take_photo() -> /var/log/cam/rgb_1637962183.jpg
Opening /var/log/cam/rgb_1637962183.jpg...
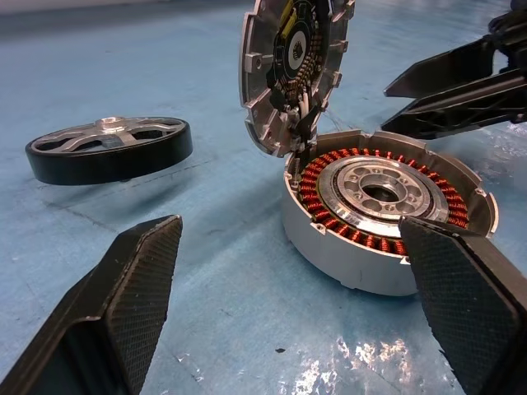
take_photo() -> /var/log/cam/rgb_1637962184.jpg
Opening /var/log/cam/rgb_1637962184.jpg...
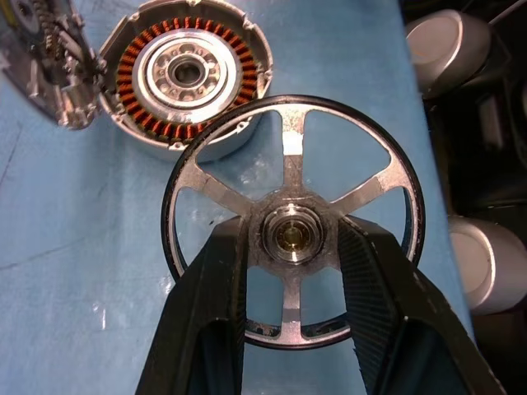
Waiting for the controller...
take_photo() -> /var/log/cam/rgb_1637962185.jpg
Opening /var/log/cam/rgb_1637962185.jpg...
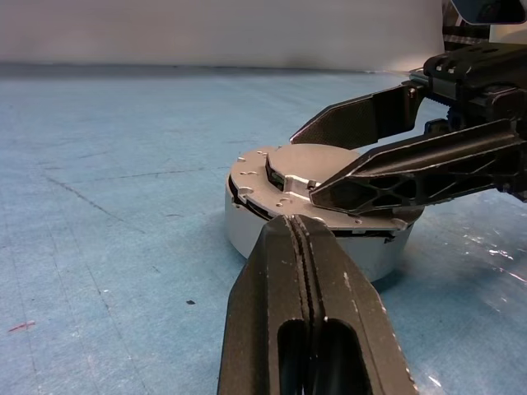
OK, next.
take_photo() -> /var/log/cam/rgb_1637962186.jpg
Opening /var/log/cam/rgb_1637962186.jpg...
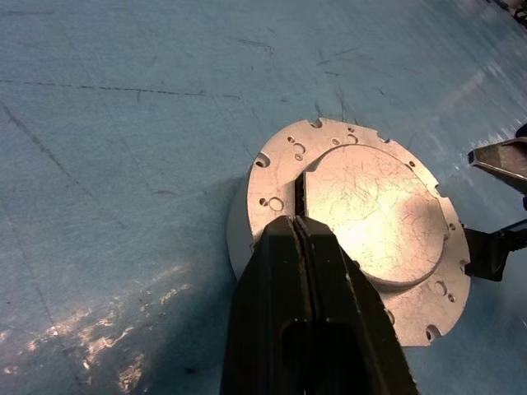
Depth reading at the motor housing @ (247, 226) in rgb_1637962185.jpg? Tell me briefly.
Approximately 5.6 in.
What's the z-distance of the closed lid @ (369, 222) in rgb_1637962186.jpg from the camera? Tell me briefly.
Estimated at 4.5 in.
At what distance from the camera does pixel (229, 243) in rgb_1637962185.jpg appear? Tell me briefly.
Close to 6.7 in.
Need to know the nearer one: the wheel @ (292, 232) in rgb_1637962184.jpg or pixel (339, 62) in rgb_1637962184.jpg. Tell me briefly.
The wheel @ (292, 232) in rgb_1637962184.jpg.
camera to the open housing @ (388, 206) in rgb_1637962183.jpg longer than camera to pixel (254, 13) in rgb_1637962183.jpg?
yes
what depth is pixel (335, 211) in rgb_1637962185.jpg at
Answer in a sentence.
The camera is 5.3 in from pixel (335, 211) in rgb_1637962185.jpg.
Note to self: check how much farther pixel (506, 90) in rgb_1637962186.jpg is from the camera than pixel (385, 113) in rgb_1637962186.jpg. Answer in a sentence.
The gap is 7.6 in.
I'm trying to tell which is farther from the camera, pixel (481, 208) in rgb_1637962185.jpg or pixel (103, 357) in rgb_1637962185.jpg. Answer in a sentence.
My answer is pixel (481, 208) in rgb_1637962185.jpg.
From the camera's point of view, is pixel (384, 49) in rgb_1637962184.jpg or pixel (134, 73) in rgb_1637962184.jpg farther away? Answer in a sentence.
Pixel (384, 49) in rgb_1637962184.jpg is the farther one.
